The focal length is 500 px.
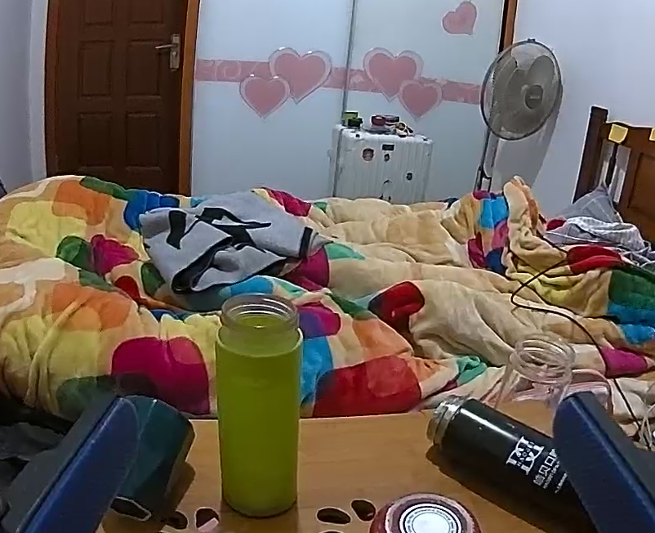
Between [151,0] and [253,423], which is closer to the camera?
[253,423]

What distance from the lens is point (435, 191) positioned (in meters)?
2.53

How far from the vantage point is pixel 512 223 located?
1128mm

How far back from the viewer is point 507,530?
37.8 cm

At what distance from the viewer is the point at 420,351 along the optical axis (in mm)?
827

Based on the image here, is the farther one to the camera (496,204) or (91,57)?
(91,57)

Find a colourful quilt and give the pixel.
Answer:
(348,290)

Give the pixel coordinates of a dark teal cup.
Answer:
(156, 450)

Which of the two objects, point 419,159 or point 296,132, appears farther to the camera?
point 296,132

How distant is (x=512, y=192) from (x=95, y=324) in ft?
3.25

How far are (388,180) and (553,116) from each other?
82.0 cm

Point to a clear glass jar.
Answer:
(540, 372)

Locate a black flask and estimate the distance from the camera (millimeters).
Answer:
(511,454), 402 millimeters

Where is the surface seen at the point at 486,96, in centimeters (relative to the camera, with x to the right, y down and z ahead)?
(61.9, -66.6, 182.1)

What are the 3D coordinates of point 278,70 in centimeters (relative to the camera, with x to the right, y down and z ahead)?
(-23.4, -90.1, 219.6)

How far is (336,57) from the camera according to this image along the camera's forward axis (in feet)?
7.26

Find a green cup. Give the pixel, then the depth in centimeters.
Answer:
(258, 396), 33.8 centimeters

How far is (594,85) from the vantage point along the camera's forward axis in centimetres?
171.5

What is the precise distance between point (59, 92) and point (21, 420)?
100.67 inches

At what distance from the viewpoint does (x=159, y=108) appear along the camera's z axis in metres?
2.69

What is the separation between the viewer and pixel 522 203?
1150mm

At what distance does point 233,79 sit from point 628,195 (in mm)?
1740
